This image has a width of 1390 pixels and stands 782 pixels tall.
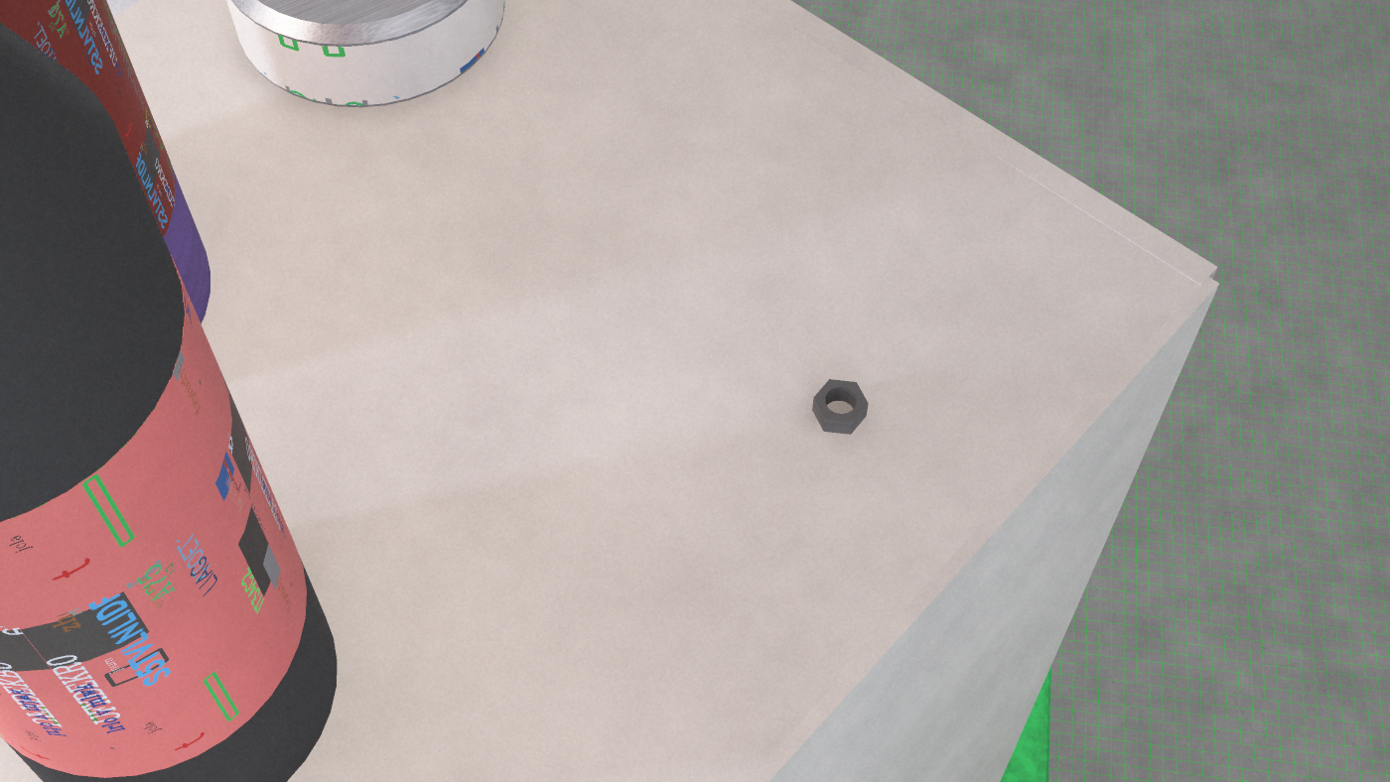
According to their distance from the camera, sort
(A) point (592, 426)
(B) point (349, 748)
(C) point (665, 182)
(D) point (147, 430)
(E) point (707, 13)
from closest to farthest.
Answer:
(D) point (147, 430) → (B) point (349, 748) → (A) point (592, 426) → (C) point (665, 182) → (E) point (707, 13)

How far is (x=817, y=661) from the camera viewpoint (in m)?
0.421

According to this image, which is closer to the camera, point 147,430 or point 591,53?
point 147,430

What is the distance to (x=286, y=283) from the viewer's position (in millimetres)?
484

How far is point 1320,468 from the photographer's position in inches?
77.04

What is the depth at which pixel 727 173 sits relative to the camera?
50.7 cm

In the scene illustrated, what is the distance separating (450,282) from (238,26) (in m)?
0.109

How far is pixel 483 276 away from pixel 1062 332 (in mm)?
166

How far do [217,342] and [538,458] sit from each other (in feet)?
0.326

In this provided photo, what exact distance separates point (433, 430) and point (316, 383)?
3.7 centimetres

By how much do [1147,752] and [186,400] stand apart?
162.4 cm

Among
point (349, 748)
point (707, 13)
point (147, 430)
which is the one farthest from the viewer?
point (707, 13)

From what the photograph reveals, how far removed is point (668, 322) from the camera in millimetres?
477

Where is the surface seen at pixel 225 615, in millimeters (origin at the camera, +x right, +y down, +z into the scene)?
(-94, 45, 338)

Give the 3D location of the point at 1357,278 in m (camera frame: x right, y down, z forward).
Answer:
(0.827, -0.141, 2.106)

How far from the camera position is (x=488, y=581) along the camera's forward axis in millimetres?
433

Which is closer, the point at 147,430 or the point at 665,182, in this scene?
the point at 147,430

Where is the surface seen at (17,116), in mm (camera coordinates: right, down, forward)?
(-98, -40, 244)

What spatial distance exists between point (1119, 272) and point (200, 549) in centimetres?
28.1

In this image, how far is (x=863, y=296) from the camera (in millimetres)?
482

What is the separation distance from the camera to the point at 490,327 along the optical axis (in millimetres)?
476

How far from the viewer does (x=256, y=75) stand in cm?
52.8
